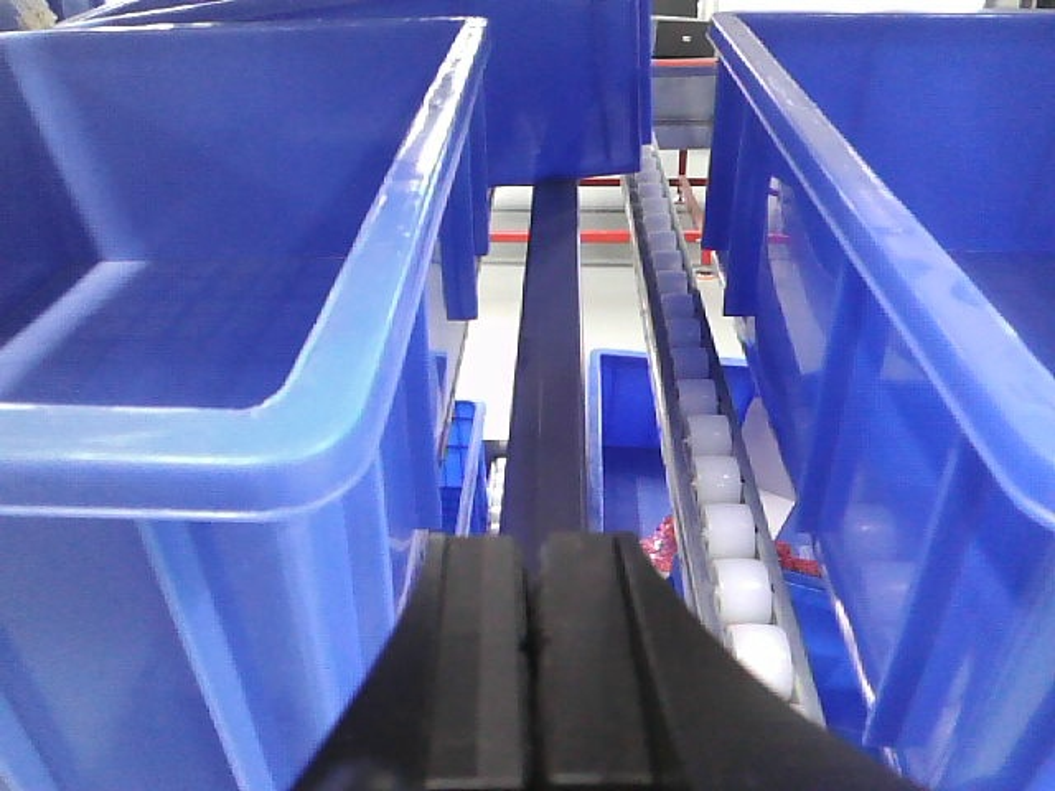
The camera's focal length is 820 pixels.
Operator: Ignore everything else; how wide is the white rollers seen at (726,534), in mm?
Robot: About 23 mm, judging by the image.
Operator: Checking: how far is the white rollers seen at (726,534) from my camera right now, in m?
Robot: Around 0.395 m.
